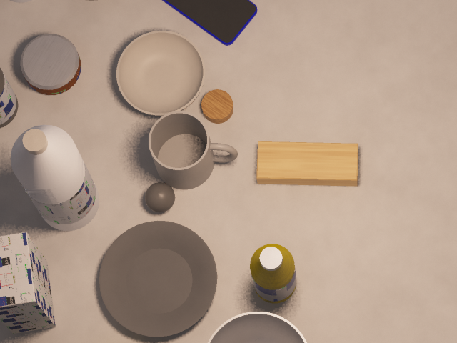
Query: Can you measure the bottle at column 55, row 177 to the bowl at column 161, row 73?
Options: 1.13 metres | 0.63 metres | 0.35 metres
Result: 0.35 metres
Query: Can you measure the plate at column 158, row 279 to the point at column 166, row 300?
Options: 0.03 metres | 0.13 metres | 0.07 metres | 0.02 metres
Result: 0.03 metres
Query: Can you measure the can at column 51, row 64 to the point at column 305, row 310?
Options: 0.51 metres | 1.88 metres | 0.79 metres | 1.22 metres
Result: 0.51 metres
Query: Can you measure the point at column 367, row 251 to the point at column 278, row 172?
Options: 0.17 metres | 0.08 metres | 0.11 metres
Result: 0.17 metres
